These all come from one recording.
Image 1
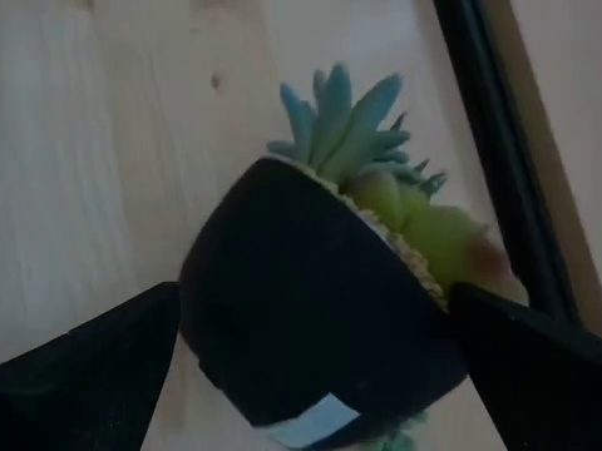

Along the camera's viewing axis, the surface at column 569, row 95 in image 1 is 11.8 inches out.
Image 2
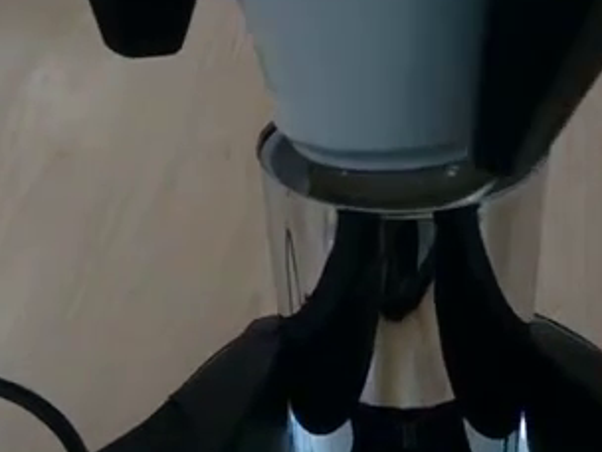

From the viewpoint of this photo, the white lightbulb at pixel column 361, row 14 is 2.6 inches away.
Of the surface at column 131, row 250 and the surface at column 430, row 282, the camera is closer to the surface at column 430, row 282.
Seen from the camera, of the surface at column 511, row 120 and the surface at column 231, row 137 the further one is the surface at column 231, row 137.
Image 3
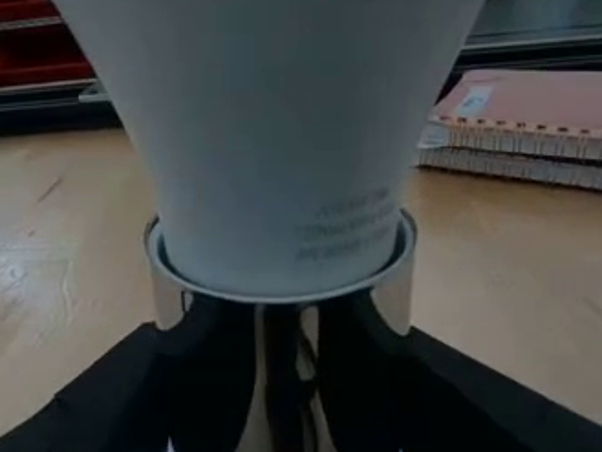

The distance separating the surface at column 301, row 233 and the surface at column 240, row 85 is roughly 0.8 inches.
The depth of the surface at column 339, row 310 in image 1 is 3.8 inches.
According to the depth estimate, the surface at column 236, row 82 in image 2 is 10.8 inches from the camera.
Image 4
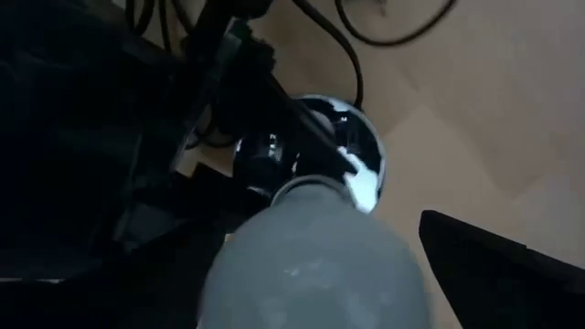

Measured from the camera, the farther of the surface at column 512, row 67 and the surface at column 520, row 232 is the surface at column 520, row 232.
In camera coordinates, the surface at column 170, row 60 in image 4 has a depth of 4.2 inches.
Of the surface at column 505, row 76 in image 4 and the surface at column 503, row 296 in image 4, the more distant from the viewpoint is the surface at column 505, row 76 in image 4.
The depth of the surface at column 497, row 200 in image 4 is 8.2 inches.
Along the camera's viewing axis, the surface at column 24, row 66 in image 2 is 12.1 inches out.
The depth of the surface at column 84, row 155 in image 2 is 10.6 inches.
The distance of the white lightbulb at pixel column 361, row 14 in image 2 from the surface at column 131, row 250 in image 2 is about 7.4 inches.
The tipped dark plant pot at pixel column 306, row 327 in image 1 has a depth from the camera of 3.9 inches.
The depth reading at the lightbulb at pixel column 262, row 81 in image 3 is 2.3 inches.
